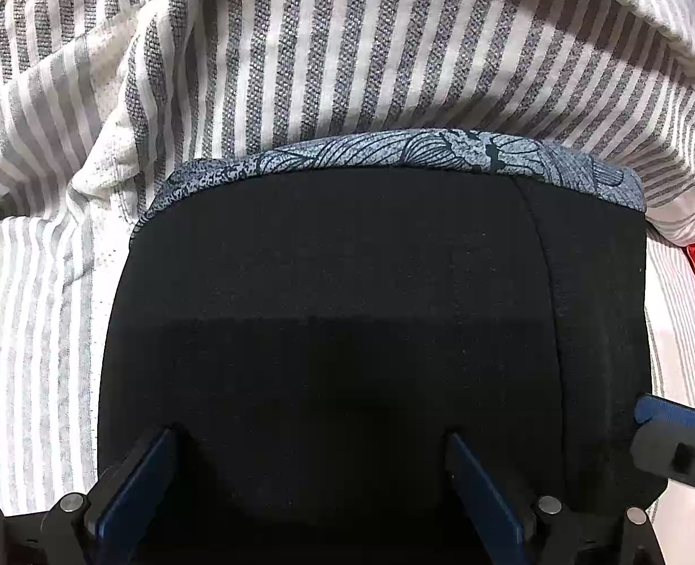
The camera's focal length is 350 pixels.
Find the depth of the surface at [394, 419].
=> 10.3 cm
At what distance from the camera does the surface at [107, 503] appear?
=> 5.7 cm
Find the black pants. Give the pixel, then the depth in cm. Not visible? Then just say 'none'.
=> [336, 288], 11.7 cm
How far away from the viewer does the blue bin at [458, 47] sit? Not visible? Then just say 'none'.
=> none
